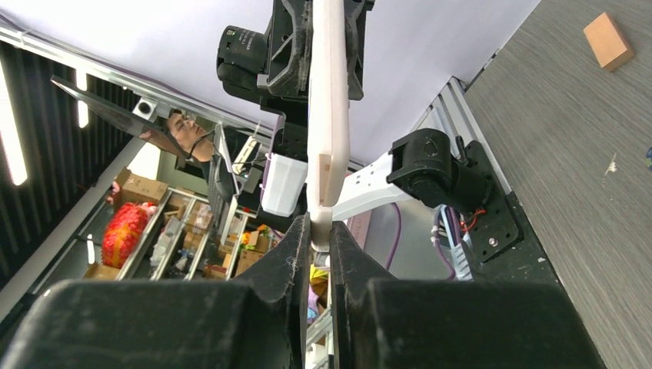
From the fingertips, the distance to the wooden block at (612,49) comes to 0.41 meters.
